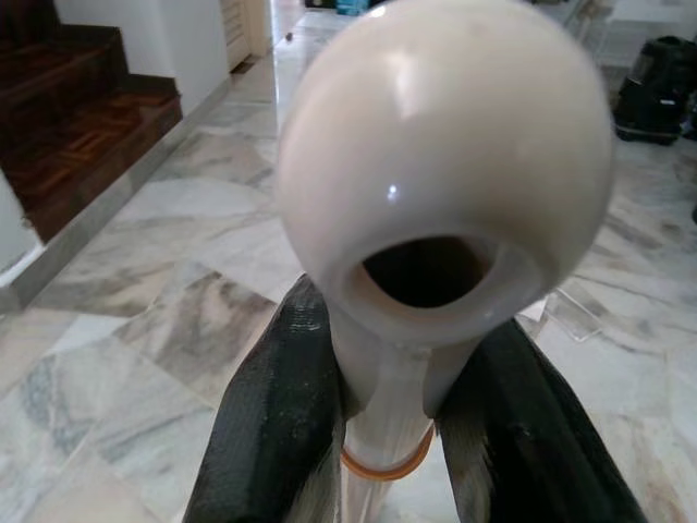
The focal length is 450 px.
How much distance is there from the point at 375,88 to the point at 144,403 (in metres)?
1.018

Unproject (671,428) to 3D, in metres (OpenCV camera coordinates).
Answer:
(0.667, 0.354, 0.919)

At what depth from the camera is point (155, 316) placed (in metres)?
1.102

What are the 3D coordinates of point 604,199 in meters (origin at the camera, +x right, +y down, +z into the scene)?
(0.036, -0.008, 0.062)

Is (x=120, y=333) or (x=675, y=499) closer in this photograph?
(x=675, y=499)

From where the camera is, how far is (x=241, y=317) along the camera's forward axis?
1108mm

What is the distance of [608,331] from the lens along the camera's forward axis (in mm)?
1118

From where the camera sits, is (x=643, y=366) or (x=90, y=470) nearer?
(x=90, y=470)

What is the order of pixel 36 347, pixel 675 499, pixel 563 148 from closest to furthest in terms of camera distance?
1. pixel 563 148
2. pixel 675 499
3. pixel 36 347

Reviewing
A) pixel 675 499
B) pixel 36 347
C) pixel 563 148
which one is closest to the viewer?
pixel 563 148

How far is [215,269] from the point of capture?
1.242 meters

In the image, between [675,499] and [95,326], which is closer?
[675,499]

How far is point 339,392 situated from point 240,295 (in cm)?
114.0

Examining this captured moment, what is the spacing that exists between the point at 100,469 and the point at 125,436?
6.6cm

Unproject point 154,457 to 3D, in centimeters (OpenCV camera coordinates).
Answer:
(-37.6, 37.9, 84.3)

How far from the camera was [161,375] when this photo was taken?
0.972 metres

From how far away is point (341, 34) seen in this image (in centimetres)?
6.5

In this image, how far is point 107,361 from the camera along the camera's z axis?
39.20 inches

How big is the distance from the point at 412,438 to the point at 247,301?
3.622 ft

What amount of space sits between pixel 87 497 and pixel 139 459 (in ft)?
0.317

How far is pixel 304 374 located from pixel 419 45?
0.047 meters

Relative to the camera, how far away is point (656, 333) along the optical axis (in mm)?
1123

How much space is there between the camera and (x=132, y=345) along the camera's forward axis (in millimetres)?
1029
